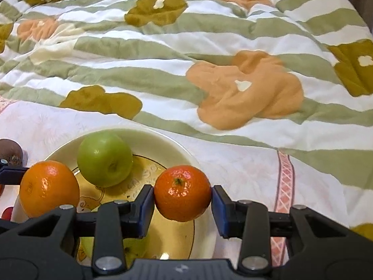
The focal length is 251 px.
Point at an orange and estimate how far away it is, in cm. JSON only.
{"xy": [49, 188], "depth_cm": 17.9}
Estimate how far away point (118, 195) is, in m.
0.237
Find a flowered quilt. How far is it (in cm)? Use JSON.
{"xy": [211, 60], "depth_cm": 63.8}
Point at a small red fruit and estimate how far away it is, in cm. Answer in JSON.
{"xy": [8, 213], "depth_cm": 21.6}
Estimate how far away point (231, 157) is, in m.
0.258
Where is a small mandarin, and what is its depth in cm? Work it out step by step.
Location: (183, 193)
Edges: (182, 165), (182, 222)
Size in pixels = 222 − 165 = 57 px
Real size ≈ 3.2 cm
Distance from the camera = focal length × real size ÷ size in pixels = 251 × 3.2 ÷ 57 = 14.1 cm
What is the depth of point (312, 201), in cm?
20.4
